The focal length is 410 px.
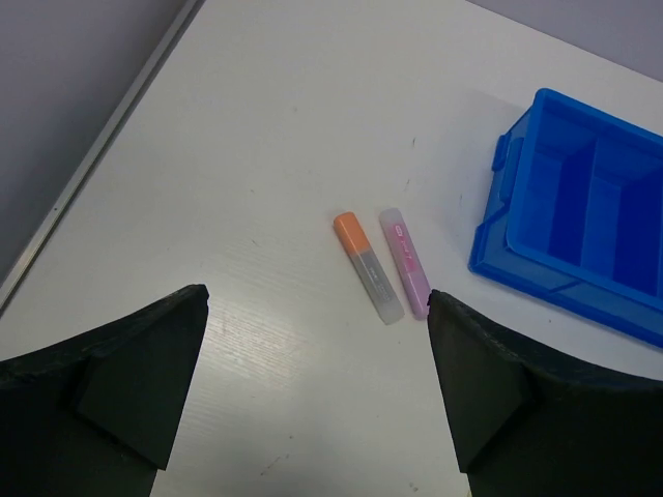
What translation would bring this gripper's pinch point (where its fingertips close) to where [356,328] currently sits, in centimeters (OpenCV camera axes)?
(3.1, 5.7, 24.5)

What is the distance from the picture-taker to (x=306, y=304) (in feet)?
1.292

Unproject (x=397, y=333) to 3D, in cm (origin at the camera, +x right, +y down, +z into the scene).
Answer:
(6.4, 8.0, 39.9)

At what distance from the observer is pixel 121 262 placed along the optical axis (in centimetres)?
37.8

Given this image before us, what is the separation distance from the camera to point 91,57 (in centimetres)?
41.7

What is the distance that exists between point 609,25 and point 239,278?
581 mm

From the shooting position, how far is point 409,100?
19.39 inches

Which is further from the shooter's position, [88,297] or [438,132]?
[438,132]

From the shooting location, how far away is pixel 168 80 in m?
0.447

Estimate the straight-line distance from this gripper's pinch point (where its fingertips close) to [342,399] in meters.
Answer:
0.252

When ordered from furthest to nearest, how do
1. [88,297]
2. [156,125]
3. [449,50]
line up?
[449,50]
[156,125]
[88,297]

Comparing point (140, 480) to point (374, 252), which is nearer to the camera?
point (140, 480)

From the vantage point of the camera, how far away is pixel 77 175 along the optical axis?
0.405m

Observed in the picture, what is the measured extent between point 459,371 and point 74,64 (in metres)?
0.461

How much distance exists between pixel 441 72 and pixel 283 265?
0.325 meters

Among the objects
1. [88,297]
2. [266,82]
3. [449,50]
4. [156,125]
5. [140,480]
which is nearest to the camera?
[140,480]

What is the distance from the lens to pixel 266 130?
1.465 ft

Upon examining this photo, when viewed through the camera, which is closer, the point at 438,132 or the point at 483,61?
the point at 438,132

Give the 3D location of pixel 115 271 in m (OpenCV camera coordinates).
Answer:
(-0.200, 0.018, 0.374)

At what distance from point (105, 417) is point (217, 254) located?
0.318 metres

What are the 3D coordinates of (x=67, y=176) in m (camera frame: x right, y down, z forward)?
(-0.279, -0.080, 0.426)

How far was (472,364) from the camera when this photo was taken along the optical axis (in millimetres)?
101

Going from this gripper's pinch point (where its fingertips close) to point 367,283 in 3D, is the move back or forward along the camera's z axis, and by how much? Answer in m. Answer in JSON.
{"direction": "forward", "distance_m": 0.251}

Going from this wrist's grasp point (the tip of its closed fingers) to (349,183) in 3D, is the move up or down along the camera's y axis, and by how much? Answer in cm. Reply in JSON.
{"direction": "up", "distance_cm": 9.1}

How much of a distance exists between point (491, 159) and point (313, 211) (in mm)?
229

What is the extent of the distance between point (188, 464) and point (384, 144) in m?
0.374

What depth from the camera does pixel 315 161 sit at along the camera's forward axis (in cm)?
44.5
